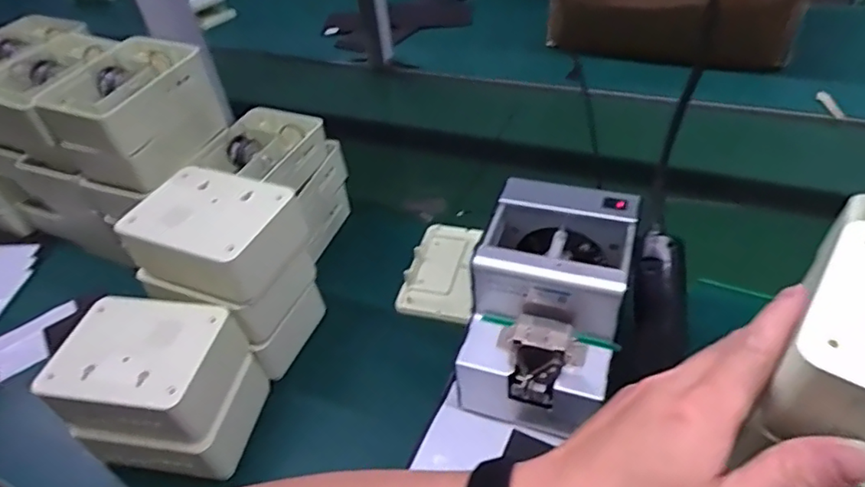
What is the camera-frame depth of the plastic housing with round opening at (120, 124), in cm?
60.4
